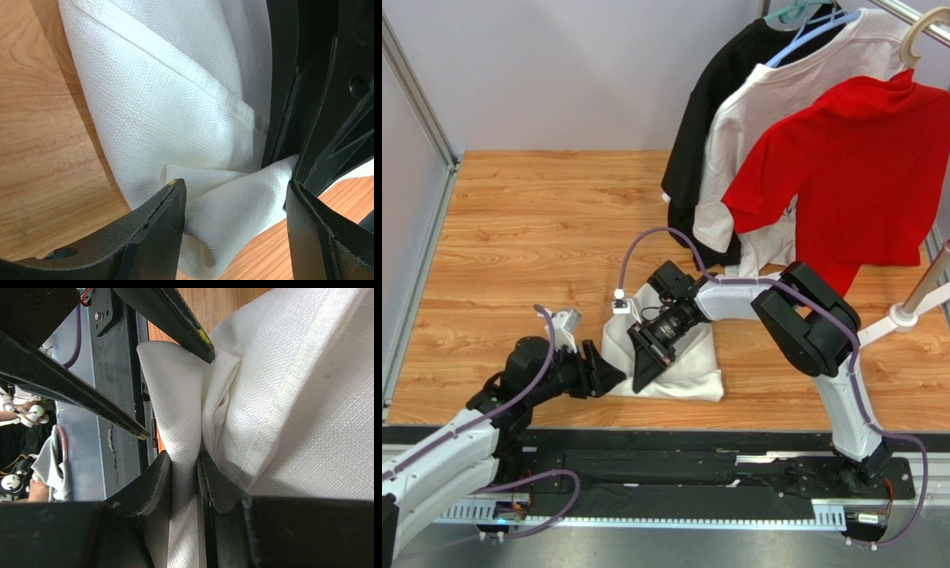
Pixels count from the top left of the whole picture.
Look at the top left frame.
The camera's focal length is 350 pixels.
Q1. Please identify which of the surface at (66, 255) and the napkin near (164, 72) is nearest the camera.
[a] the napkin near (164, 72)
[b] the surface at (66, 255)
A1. b

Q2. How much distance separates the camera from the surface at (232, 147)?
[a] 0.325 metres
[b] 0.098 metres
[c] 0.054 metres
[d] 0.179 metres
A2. d

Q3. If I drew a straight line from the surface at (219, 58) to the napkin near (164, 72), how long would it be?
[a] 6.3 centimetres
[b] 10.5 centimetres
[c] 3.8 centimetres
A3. c

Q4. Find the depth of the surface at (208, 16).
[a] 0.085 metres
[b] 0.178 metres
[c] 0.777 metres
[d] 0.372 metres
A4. b

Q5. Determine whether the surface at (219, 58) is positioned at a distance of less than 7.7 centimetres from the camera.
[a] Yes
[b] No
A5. b

